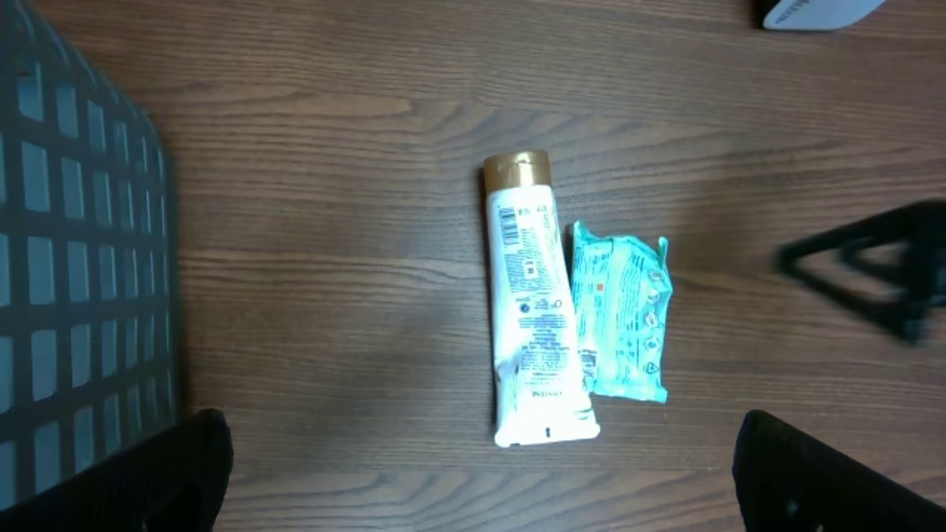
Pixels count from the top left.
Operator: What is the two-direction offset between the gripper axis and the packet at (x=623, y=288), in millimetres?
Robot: right 110 mm, down 99 mm
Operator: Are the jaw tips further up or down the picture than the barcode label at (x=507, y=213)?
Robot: down
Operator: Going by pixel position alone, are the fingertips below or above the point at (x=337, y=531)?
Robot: above
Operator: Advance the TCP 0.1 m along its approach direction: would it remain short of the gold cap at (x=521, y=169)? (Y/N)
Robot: Y
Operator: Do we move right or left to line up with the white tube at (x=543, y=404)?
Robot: right
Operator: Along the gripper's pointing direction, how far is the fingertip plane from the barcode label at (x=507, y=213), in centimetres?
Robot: 24.3 cm
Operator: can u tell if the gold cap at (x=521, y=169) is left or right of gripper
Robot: right
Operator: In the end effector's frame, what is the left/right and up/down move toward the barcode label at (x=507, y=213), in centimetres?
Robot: right 2.3 cm, down 4.0 cm
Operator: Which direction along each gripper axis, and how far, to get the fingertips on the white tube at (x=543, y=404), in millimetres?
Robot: right 49 mm, down 164 mm, forward 192 mm
